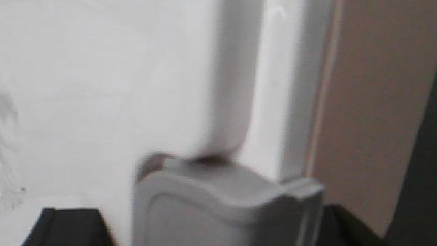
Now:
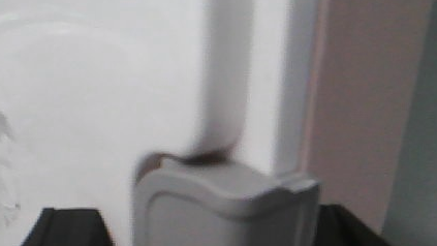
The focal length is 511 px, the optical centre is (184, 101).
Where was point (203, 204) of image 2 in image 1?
[203, 205]
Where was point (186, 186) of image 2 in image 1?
[187, 185]
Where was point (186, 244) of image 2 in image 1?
[186, 244]
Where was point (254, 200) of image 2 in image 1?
[256, 204]
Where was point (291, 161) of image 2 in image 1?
[298, 164]
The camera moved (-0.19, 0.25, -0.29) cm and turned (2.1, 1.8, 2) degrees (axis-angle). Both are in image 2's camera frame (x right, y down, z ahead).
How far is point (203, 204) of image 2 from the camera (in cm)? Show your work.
Match in image 1: (203, 205)
Lens distortion: small
Without the rotation = (203, 205) rotated by (-2.1, -1.8, -2) degrees = (191, 224)
Shift in y = 224 - 204 = 20 px
Pixels from centre = 224 - 101 = 123 px
Depth = (focal length * move down - pixels from centre * move ahead) / shift = (511 * 0.25 - 123 * (-0.29)) / 20 = (127.75 - (-35.67)) / 20 = 163.42 / 20 = 8.2 cm
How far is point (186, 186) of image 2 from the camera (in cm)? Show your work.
Match in image 1: (187, 185)
Lens distortion: small
Without the rotation = (187, 185) rotated by (-2.1, -1.8, -2) degrees = (174, 205)
Shift in y = 205 - 186 = 19 px
Pixels from centre = 205 - 101 = 104 px
Depth = (focal length * move down - pixels from centre * move ahead) / shift = (511 * 0.25 - 104 * (-0.29)) / 19 = (127.75 - (-30.16)) / 19 = 157.91 / 19 = 8.3 cm
